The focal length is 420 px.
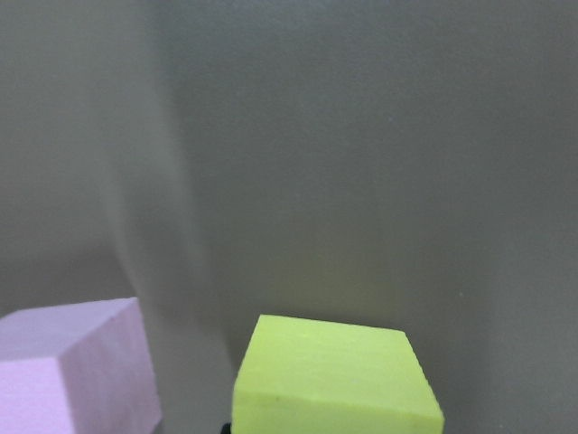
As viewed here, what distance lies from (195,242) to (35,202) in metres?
0.076

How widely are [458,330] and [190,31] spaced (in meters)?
0.174

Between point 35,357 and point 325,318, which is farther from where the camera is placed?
point 325,318

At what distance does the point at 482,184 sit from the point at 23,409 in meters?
0.186

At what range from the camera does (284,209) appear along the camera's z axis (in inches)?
7.18

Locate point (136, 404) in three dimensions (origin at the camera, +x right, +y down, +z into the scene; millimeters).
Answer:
(-61, 76, 167)

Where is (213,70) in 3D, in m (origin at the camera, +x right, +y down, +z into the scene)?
(-0.032, -0.061, 0.176)

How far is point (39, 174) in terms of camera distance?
0.187 meters

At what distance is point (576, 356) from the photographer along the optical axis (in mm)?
183

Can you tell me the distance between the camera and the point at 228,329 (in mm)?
192

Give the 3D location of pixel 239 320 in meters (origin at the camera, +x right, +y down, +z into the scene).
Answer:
(-0.023, 0.048, 0.191)

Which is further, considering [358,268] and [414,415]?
[358,268]

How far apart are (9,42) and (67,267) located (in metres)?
0.102

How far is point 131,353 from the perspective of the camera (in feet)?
0.566

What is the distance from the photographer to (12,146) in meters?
0.186

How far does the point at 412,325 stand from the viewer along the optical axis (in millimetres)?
186

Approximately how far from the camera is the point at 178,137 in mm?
181

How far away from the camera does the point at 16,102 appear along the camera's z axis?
0.184 m

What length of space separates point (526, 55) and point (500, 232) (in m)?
0.073

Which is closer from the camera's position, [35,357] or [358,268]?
[35,357]

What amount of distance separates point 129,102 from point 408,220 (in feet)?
0.429
